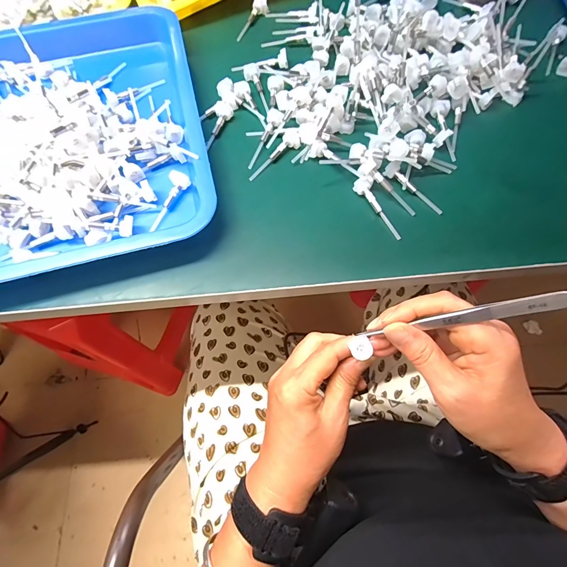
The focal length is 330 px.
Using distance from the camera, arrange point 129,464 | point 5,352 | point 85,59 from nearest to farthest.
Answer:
point 85,59
point 129,464
point 5,352

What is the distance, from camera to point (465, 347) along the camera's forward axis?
0.221 m

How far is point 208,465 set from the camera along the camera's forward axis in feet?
1.408

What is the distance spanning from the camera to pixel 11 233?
0.293 metres

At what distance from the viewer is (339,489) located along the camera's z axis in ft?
0.905

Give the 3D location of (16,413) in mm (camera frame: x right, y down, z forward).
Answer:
(-775, 378, 972)

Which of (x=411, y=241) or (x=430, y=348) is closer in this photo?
(x=430, y=348)

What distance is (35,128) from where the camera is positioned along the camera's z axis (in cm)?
31.6

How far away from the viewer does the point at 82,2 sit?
421mm

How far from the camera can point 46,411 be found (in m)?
0.985

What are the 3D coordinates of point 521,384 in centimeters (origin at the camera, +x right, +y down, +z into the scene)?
(15.1, 6.4, 21.2)

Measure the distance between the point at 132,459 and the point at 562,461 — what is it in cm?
98.2

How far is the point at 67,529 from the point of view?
0.860 metres

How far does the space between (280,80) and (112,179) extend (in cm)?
21.0

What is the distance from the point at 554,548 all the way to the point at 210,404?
0.369 metres

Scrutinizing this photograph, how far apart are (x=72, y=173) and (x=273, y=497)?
0.317m

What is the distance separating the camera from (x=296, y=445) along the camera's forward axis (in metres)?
0.237

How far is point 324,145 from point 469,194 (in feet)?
0.482

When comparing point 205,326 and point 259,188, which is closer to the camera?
point 259,188

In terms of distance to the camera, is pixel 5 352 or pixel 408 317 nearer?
pixel 408 317

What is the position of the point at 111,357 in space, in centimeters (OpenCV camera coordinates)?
(-35.0, 15.0, 67.8)

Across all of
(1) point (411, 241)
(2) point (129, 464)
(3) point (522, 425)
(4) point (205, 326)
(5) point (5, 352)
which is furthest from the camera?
(5) point (5, 352)

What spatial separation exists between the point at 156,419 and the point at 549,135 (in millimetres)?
1010
